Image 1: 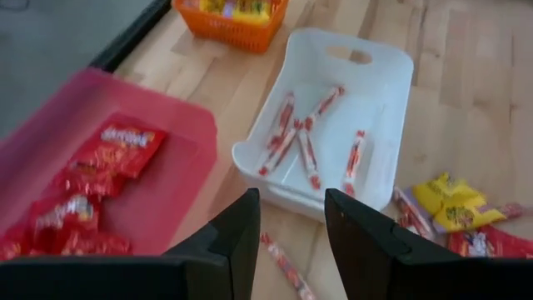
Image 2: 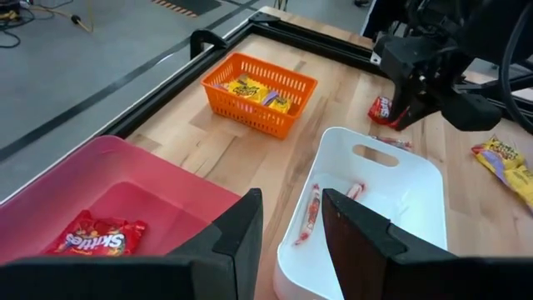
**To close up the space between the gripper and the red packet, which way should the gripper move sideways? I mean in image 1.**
left

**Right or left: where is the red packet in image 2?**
left

